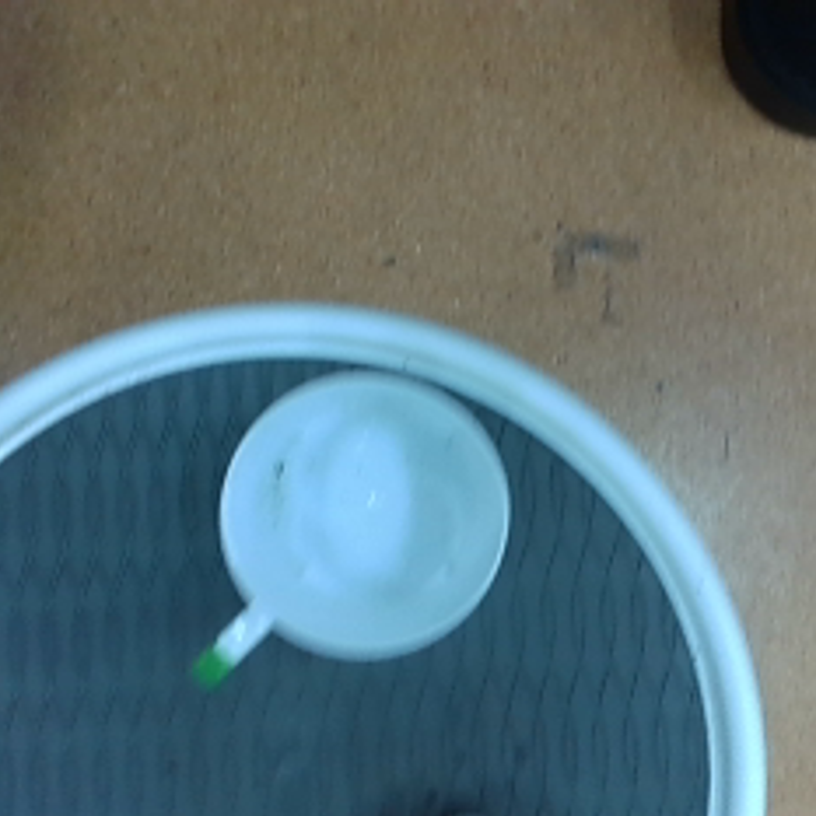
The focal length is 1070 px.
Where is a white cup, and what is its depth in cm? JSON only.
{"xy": [365, 513], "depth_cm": 33.8}
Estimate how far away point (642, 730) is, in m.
0.352
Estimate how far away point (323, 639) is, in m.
0.273
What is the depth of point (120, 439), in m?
0.348
